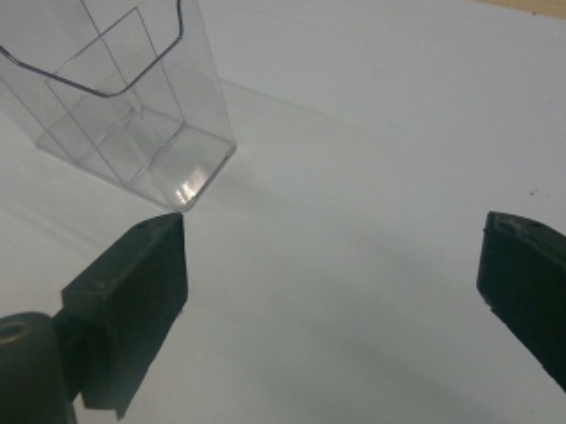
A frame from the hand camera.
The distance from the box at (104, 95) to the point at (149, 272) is 3.9 in.
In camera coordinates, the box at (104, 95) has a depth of 5.8 in.
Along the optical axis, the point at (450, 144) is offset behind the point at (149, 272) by 6.1 in.
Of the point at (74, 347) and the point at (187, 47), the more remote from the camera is the point at (187, 47).
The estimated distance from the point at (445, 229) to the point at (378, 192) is 1.6 in.
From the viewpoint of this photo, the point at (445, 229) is 8.0 in away.
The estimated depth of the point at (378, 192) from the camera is 8.6 in.
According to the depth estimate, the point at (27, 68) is 6.4 in from the camera.
